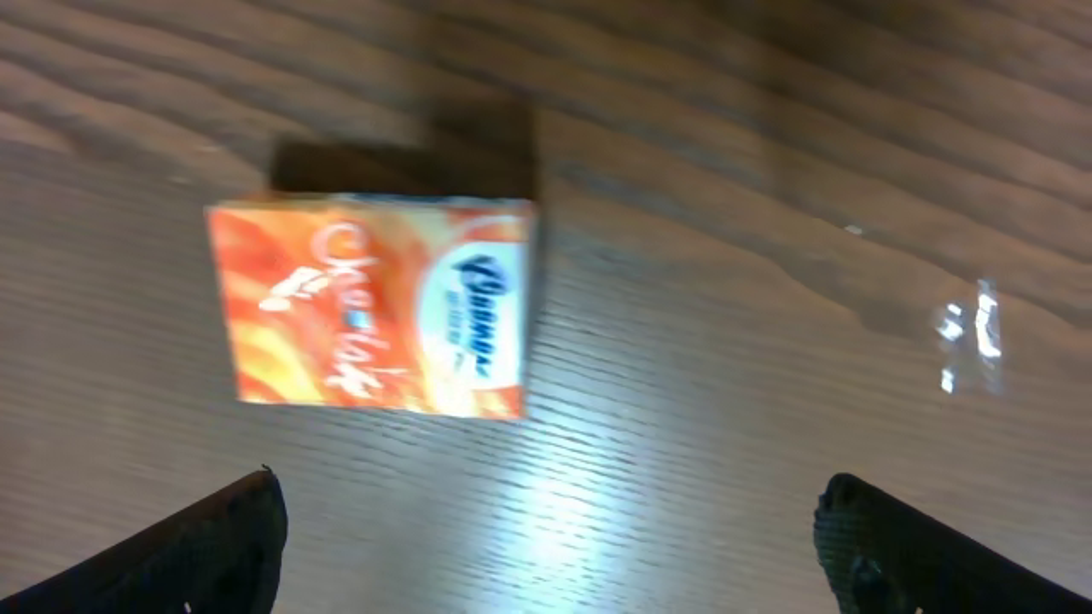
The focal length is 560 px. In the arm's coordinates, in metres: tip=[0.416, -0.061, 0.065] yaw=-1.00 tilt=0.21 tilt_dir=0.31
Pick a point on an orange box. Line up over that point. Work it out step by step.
Orange box: pixel (372, 307)
Where the gripper would land: (535, 356)
Error right in the picture ≈ -0.038 m
Error up in the picture ≈ 0.023 m
Picture right, in the arm's axes = (cos(yaw), sin(yaw)) = (cos(-1.00), sin(-1.00)) = (0.540, -0.841)
Picture up, in the arm's axes = (-sin(yaw), cos(yaw)) = (0.841, 0.540)
Move = error right × picture right + error up × picture up = -0.038 × (0.540, -0.841) + 0.023 × (0.841, 0.540) = (-0.001, 0.044) m
Target = tip + move = (0.416, -0.061) + (-0.001, 0.044) = (0.415, -0.017) m
Distance to move = √((-0.001)² + 0.044²) = 0.044 m
Lined up before the move (within 0.02 m)? 0.044 ≥ 0.02, so no
